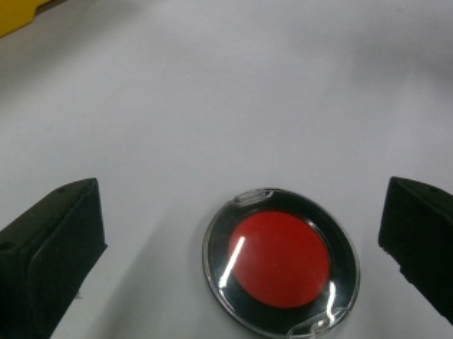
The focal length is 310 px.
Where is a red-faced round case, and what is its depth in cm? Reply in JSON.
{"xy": [281, 266], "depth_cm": 12.4}
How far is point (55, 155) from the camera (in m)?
0.156
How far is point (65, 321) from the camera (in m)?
0.112
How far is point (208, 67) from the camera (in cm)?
21.3
